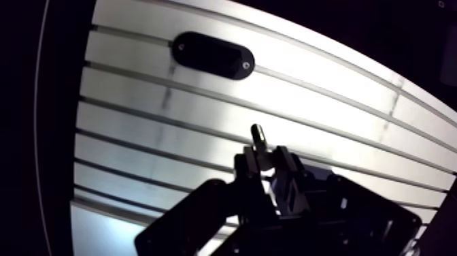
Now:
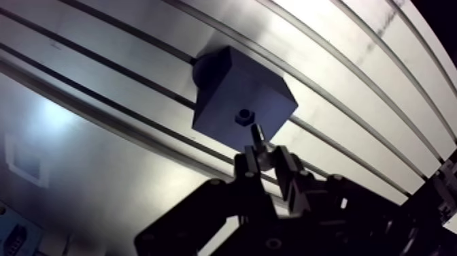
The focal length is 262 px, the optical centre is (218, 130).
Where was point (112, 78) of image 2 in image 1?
hidden
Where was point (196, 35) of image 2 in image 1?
hidden
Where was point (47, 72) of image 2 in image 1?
[145, 208]
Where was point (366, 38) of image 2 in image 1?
[382, 121]
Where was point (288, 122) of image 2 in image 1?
hidden
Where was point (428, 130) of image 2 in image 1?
[439, 159]
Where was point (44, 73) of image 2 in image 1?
[142, 209]
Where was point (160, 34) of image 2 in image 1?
hidden
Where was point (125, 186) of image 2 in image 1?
out of view
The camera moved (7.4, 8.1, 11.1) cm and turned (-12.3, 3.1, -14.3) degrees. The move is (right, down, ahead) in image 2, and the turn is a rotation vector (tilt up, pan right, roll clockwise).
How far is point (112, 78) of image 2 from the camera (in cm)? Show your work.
Same point in image 1: hidden, so can't triangulate
Estimated depth ≈ 29.5 cm
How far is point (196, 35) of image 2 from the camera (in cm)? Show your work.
Same point in image 1: hidden, so can't triangulate
Estimated depth ≈ 26.8 cm
